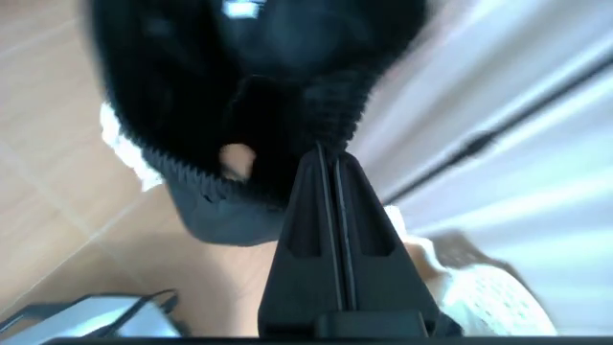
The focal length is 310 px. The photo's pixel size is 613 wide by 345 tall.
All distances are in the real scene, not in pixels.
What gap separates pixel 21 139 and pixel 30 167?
109 mm

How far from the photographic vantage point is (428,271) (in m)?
1.269

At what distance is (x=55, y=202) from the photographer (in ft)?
3.281

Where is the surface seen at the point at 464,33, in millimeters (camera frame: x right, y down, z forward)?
(336, -290, 643)

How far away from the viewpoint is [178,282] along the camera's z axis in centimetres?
101.2

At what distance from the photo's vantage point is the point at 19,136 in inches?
40.87

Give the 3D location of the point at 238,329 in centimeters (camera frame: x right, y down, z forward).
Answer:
(-21.5, 52.2, 101.6)

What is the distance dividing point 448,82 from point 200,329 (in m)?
1.022

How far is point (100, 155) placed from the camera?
108.8 cm

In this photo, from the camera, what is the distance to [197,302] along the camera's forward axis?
1008 millimetres

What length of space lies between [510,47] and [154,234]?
1.113m

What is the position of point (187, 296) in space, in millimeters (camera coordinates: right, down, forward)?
(-382, 410, 1005)

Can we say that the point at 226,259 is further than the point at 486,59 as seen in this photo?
Yes

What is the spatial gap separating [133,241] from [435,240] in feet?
3.840

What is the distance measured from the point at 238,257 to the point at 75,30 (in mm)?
1120

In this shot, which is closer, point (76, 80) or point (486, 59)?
point (486, 59)

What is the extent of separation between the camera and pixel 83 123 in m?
1.111

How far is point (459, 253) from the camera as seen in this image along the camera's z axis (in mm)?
1257

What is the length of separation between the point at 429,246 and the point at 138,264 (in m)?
1.123

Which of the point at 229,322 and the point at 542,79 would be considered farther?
the point at 229,322

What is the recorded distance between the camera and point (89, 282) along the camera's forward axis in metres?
0.947
